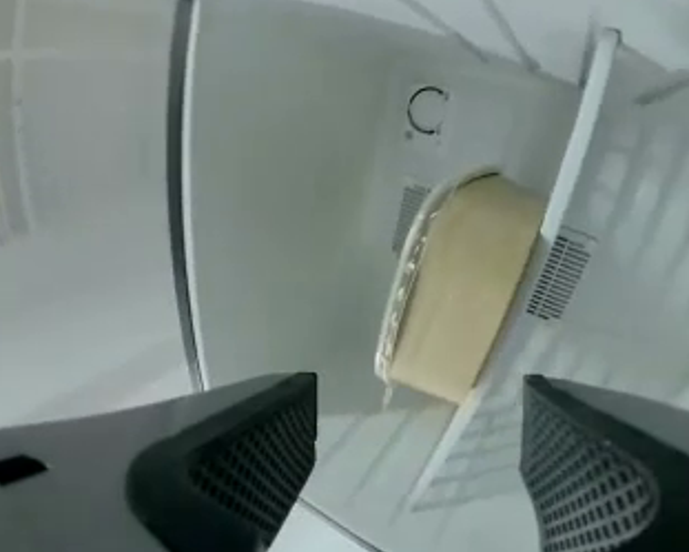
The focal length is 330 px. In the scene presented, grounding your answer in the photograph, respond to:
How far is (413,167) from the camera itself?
0.305 metres

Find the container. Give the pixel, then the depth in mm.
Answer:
(466, 287), 128 mm

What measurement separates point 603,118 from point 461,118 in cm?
12.0

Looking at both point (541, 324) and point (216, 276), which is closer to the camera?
point (216, 276)

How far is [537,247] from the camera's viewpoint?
4.55 inches

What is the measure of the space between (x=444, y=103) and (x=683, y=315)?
0.949 ft

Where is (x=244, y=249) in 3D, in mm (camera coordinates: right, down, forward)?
(-73, -18, 248)

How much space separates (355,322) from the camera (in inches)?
16.70

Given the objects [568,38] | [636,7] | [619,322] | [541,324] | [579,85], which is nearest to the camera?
[636,7]

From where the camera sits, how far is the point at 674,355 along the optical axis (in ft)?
0.712

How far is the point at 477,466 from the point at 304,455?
277 millimetres

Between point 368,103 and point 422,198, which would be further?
point 422,198

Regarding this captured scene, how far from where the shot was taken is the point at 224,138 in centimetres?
19.0

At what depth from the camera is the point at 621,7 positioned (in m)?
0.058

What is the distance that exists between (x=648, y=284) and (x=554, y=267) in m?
0.084

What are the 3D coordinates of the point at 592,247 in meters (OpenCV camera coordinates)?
(0.207, -0.018, 0.234)

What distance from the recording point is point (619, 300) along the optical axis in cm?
23.5

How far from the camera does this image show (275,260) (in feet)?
0.916
